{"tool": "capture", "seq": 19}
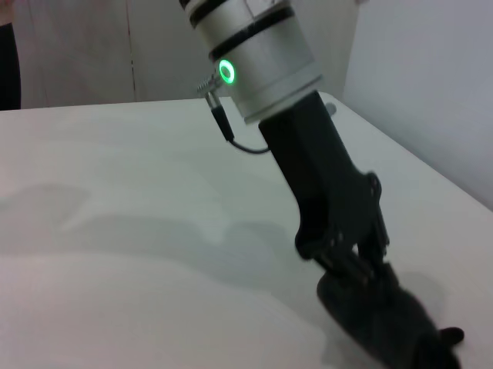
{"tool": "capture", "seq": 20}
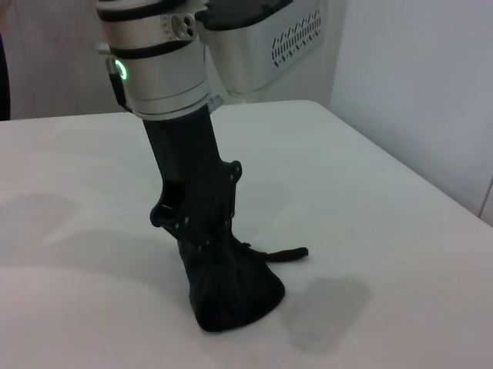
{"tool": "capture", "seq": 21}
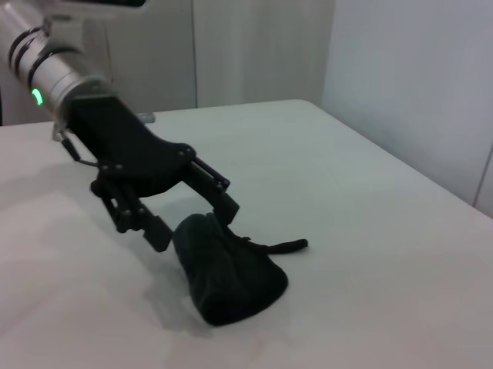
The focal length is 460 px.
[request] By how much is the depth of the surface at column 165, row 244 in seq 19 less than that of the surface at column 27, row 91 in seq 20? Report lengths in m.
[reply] 1.349 m.
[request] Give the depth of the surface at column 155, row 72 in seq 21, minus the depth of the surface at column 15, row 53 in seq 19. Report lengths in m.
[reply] 0.513 m.
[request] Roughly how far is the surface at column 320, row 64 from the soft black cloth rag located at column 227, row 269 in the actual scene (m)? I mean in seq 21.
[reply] 0.837 m.
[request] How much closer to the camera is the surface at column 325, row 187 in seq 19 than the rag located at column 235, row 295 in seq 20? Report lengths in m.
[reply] 0.083 m.
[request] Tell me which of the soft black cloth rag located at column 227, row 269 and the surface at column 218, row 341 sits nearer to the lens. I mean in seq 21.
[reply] The surface at column 218, row 341.
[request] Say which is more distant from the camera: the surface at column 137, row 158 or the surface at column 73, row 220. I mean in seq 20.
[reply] The surface at column 137, row 158.
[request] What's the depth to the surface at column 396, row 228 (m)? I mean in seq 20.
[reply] 0.519 m.
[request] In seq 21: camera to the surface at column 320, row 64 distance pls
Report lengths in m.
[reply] 1.138 m.
